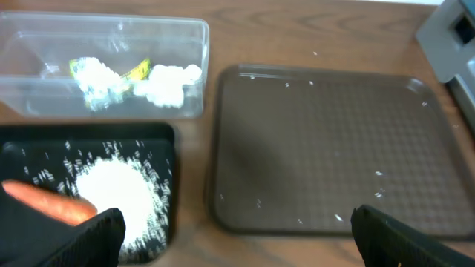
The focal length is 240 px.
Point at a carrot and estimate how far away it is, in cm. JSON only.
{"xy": [64, 208], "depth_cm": 30.2}
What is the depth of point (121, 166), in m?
0.351
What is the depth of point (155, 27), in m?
0.388
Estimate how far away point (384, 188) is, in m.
0.363
